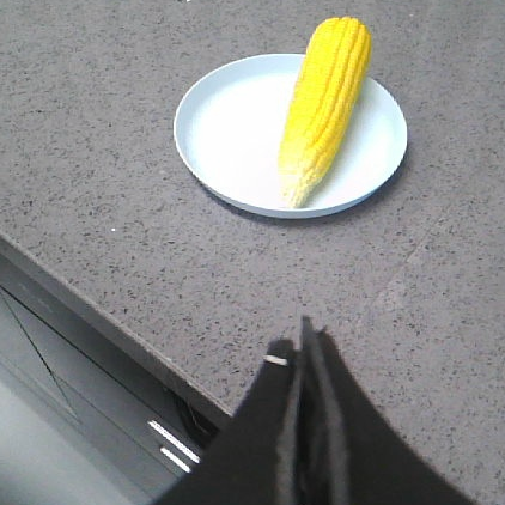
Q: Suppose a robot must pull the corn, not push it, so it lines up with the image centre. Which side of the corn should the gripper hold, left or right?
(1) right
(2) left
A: (2) left
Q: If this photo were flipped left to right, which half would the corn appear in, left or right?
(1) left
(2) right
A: (1) left
